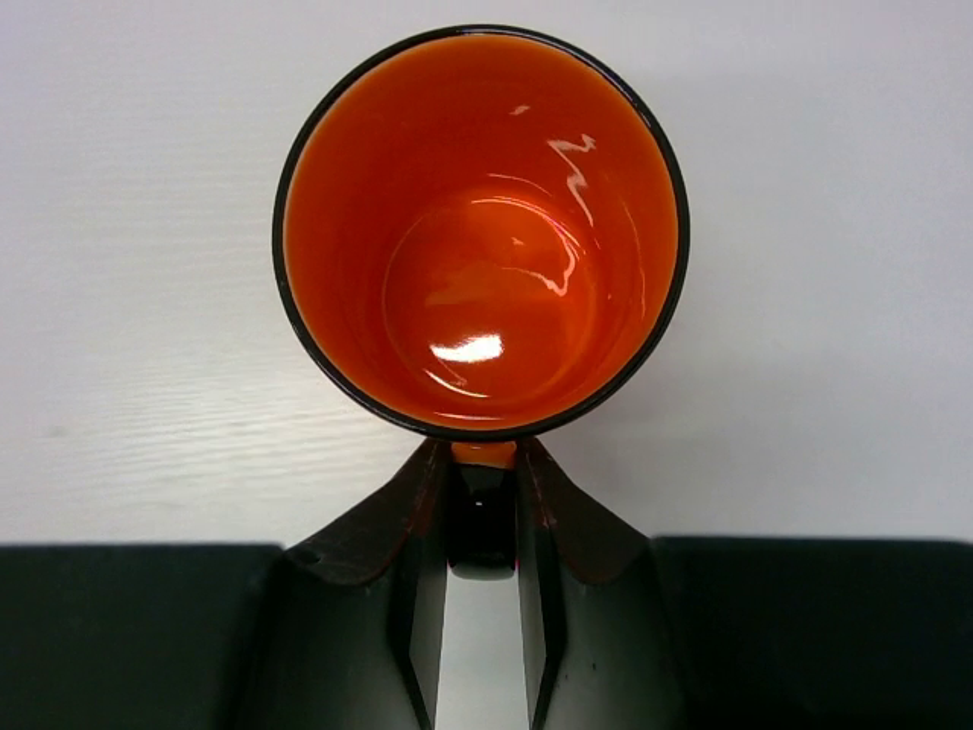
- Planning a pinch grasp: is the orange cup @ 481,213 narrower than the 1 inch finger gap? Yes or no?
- No
